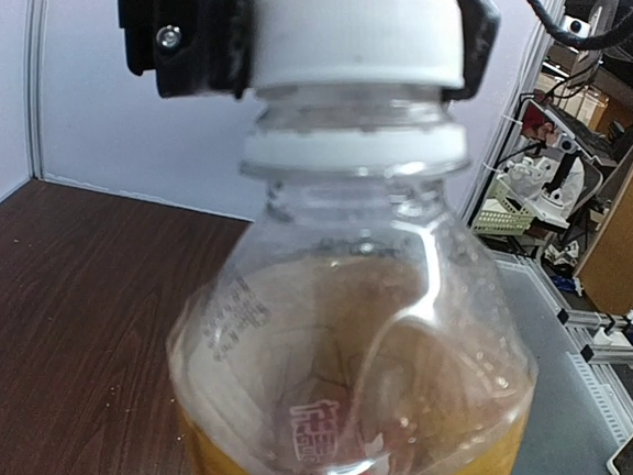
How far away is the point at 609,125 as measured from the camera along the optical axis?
99.35 inches

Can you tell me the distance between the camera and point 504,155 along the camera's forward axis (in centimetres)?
69.5

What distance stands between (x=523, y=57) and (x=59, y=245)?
3.039 ft

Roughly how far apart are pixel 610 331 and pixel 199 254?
35.57 inches

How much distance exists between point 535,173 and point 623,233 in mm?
1809

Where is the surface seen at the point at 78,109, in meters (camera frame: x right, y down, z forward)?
(-0.515, -0.274, 0.654)

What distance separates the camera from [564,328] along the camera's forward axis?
648 millimetres

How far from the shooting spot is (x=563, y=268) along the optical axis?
2547 millimetres

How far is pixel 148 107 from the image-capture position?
657 millimetres

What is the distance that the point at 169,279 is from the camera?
0.533 meters

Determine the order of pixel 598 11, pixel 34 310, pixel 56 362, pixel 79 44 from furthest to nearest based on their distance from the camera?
pixel 79 44 > pixel 598 11 > pixel 34 310 > pixel 56 362

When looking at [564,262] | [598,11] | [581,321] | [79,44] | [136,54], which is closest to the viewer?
[136,54]

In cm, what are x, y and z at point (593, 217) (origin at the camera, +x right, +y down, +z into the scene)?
(315.4, -24.2, 338.4)

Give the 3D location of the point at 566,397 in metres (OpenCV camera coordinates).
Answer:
(0.413, 0.267, 0.477)

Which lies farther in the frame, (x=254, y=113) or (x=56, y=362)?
(x=254, y=113)

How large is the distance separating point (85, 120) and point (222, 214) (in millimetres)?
378

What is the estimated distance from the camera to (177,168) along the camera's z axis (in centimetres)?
72.3

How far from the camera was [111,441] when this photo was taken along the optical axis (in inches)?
11.87

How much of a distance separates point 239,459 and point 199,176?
72.4cm

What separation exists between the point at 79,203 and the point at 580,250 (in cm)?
364.0

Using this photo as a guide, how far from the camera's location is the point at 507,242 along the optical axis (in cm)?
96.0

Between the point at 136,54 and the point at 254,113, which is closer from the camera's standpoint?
the point at 136,54

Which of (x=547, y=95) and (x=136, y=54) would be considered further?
(x=547, y=95)
